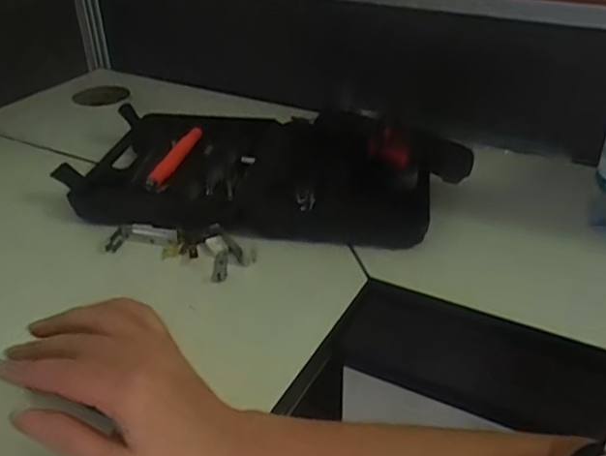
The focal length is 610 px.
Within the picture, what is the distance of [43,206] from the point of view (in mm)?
587

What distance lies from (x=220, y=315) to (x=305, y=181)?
177 mm

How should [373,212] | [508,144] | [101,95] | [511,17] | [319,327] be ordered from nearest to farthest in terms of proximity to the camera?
[319,327] → [373,212] → [511,17] → [508,144] → [101,95]

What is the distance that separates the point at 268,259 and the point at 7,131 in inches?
17.21

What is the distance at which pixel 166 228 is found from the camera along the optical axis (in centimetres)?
54.9

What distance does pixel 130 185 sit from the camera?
1.909ft

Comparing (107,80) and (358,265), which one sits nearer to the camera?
(358,265)

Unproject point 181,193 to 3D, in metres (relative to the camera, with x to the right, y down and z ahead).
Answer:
(-0.120, -0.035, 0.601)

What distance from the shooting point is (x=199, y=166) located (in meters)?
0.64

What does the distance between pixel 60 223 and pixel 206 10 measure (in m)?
0.35

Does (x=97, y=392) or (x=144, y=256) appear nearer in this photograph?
(x=97, y=392)

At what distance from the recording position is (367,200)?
0.56 m

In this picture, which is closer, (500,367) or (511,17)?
(500,367)

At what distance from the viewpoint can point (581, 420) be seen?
50.1 centimetres

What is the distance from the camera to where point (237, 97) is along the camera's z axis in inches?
32.89

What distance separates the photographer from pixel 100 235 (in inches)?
21.68

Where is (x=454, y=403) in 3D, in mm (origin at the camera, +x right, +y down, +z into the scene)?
(143, 165, 571)

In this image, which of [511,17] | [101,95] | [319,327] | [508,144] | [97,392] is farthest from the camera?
[101,95]

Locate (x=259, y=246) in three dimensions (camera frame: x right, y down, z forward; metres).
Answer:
(-0.038, 0.016, 0.530)

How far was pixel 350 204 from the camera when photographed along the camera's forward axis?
56.8 centimetres

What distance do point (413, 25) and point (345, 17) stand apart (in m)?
0.08

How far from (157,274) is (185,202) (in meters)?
0.09

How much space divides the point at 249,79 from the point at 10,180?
0.33m
